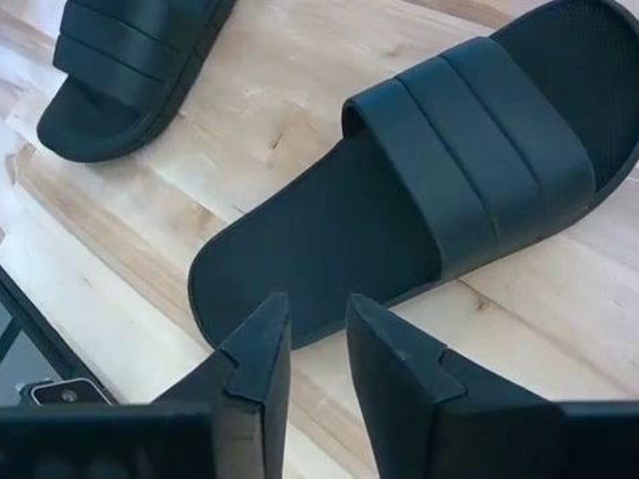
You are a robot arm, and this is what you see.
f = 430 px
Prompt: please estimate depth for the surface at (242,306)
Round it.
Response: Roughly 9 inches.

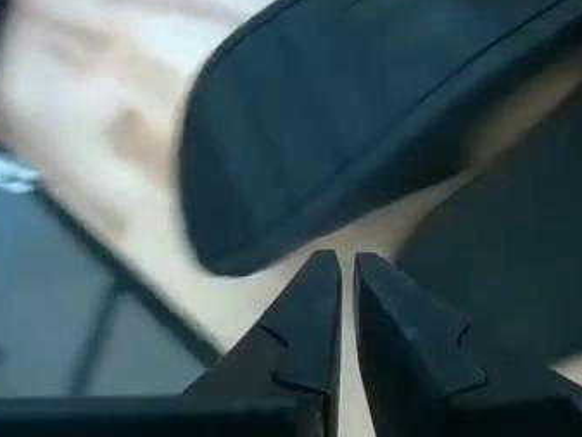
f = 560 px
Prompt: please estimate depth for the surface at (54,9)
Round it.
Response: Roughly 18 inches.

